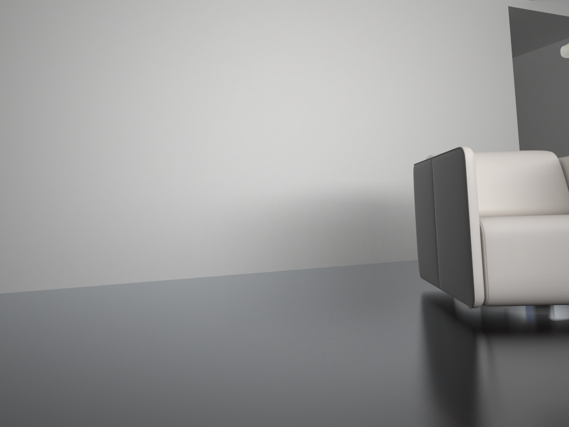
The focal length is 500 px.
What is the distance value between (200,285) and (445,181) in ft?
5.19

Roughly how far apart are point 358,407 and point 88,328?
49.0 inches

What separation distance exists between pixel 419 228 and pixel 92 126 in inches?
81.6

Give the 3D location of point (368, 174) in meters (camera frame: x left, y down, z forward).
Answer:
(-0.65, -0.30, 3.88)

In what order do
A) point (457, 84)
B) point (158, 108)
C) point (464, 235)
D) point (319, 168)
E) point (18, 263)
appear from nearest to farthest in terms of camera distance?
point (464, 235) < point (18, 263) < point (158, 108) < point (319, 168) < point (457, 84)

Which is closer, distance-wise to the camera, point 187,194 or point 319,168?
point 187,194

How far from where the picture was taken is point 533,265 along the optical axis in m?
1.87

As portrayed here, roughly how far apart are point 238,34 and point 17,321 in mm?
2309

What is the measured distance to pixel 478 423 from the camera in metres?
1.06

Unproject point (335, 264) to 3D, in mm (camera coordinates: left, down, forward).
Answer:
(-380, 375, 3773)

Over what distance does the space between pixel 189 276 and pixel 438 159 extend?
6.07 ft

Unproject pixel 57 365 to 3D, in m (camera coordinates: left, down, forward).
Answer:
(0.66, 0.44, 1.53)

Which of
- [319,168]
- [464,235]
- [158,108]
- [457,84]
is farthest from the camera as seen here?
[457,84]

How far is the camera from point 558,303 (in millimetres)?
1893

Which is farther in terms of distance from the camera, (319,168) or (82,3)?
(319,168)

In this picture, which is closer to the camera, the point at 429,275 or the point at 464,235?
the point at 464,235

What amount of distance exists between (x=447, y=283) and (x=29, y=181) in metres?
2.41

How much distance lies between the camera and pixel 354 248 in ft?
12.6

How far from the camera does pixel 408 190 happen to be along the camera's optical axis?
159 inches

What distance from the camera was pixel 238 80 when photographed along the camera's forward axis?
11.4ft

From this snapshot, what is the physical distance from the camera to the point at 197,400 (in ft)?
4.04

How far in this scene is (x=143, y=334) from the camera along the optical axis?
6.19 feet

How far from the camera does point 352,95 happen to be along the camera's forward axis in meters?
3.83
